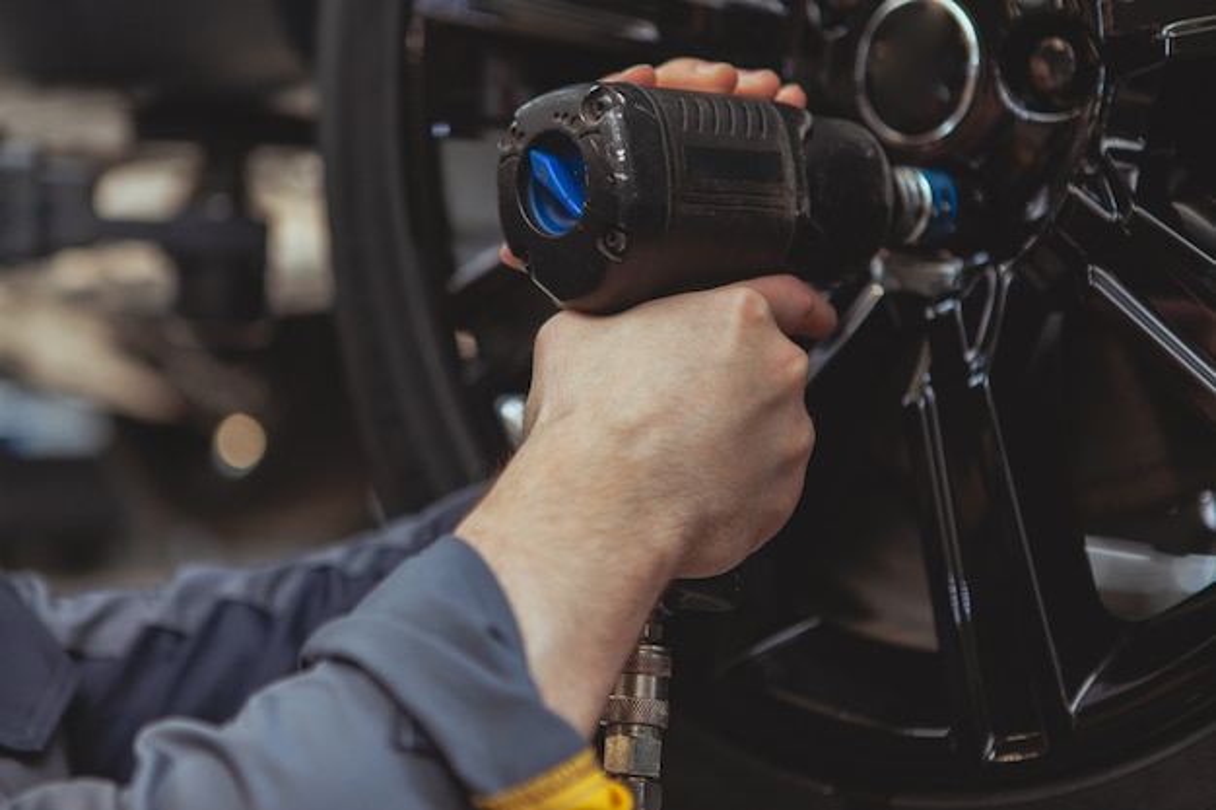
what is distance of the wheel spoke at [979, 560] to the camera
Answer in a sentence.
The distance between the camera and the wheel spoke at [979, 560] comes out to 0.971 m.
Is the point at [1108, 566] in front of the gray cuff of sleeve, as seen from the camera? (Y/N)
N
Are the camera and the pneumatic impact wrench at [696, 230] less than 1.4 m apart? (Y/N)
Y
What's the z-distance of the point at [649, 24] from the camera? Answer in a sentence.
From where the picture was taken, the point at [649, 24] is about 1.105 m away.
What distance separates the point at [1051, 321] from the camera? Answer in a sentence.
The image puts the point at [1051, 321] at a depth of 0.972 m.
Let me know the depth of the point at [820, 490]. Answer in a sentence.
The camera sees the point at [820, 490] at a depth of 1.065 m.
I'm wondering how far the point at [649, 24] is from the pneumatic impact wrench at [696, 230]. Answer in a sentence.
Measured in 3D, the distance from the pneumatic impact wrench at [696, 230] to the point at [649, 24] is 0.348 m.
